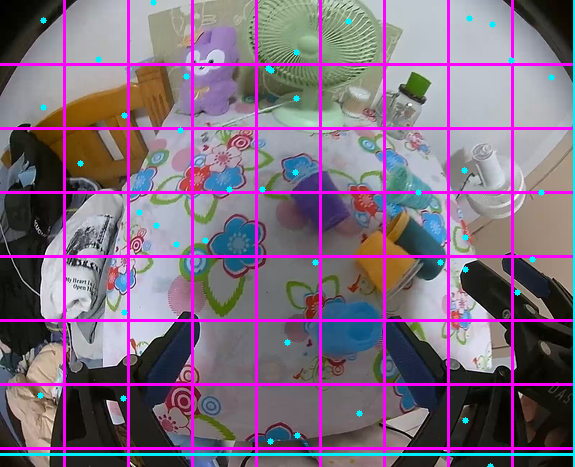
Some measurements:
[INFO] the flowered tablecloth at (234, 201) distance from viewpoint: 34.2 centimetres
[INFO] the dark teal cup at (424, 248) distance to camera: 29.0 centimetres
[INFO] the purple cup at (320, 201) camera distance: 29.4 centimetres
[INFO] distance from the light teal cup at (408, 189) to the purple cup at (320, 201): 16.2 centimetres
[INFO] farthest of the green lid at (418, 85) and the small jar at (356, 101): the small jar
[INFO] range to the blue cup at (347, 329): 20.8 centimetres
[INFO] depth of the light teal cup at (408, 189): 32.0 centimetres
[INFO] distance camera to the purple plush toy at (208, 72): 33.0 centimetres
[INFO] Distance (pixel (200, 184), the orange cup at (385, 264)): 31.7 centimetres
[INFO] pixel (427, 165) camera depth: 45.4 centimetres
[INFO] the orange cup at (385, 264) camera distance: 26.8 centimetres
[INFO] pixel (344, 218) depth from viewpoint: 31.8 centimetres
